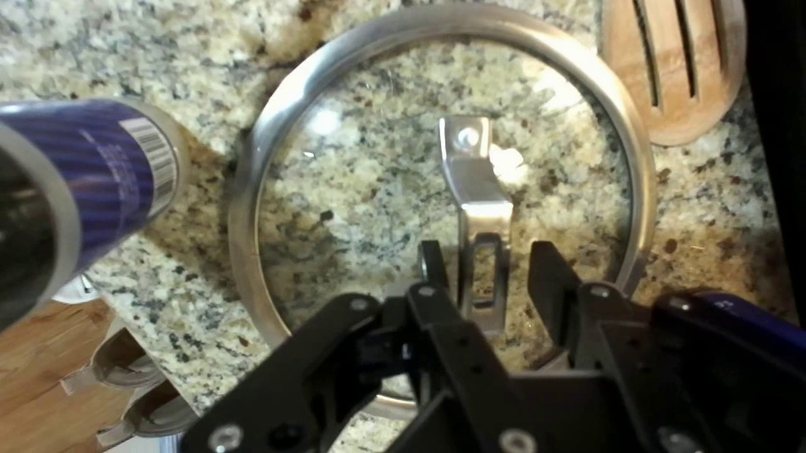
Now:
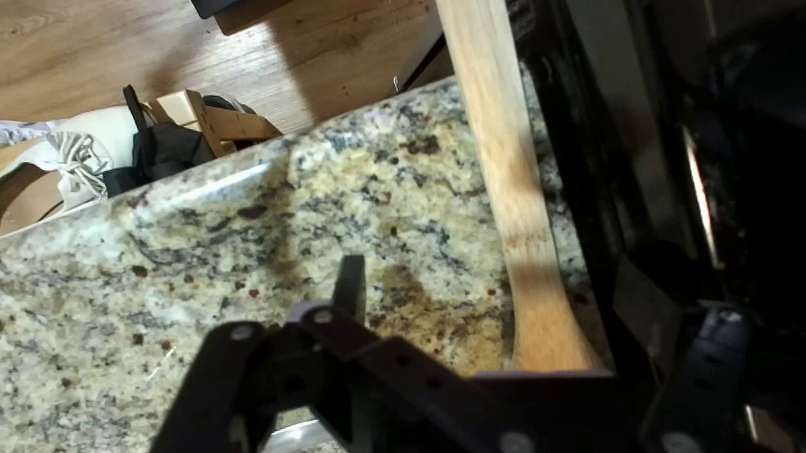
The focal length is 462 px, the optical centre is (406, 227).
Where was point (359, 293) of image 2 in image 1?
on the gripper
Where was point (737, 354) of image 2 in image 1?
on the gripper
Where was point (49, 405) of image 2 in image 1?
[69, 15]
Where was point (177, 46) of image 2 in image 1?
out of view
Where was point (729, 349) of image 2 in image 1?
on the gripper
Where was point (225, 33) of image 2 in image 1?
out of view
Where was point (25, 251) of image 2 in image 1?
out of view
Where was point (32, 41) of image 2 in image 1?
out of view
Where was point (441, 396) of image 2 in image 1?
on the gripper
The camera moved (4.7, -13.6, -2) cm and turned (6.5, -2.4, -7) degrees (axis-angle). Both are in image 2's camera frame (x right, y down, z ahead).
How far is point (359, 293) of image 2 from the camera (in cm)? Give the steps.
In image 1: it moves with the camera, so can't triangulate
Depth ≈ 13.3 cm
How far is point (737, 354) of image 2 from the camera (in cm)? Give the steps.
In image 1: it moves with the camera, so can't triangulate
Depth ≈ 9.4 cm
